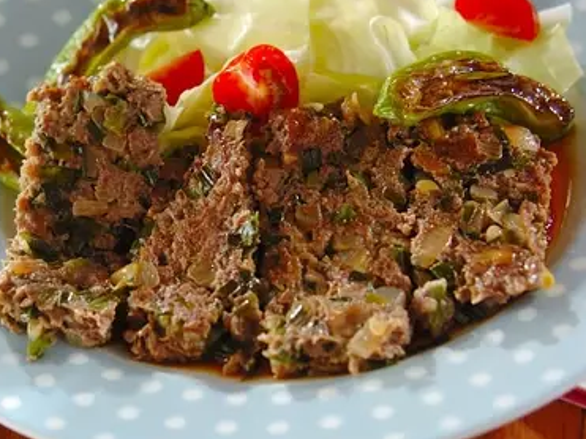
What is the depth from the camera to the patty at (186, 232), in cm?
86.0
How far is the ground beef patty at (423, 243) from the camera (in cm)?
85.0
